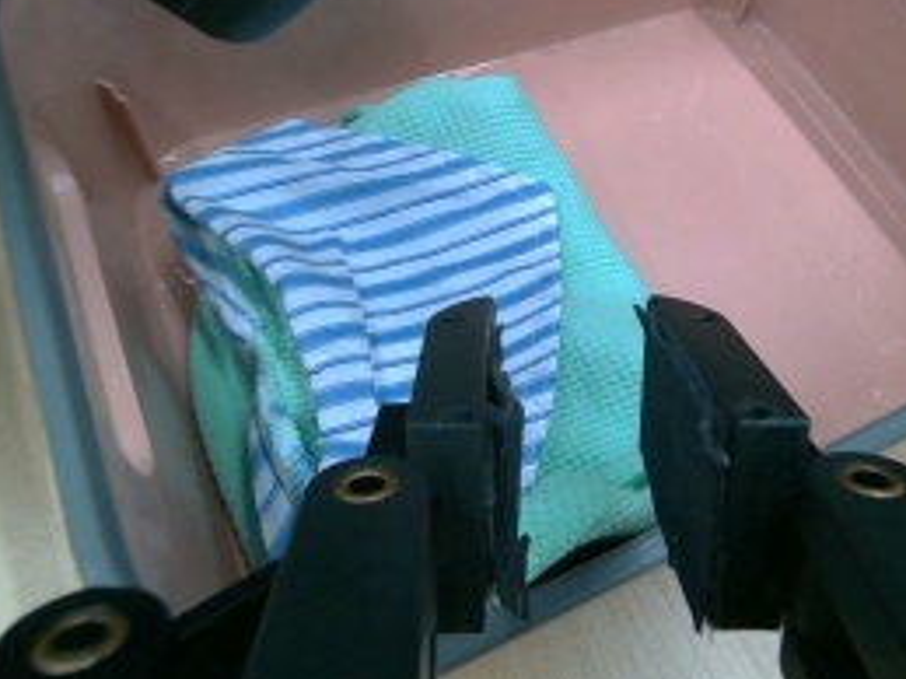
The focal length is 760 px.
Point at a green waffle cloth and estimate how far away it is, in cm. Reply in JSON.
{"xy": [459, 113], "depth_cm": 23.5}
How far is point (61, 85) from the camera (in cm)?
19.4
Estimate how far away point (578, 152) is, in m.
0.266
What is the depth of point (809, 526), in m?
0.069
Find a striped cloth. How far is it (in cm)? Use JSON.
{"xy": [344, 229], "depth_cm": 21.0}
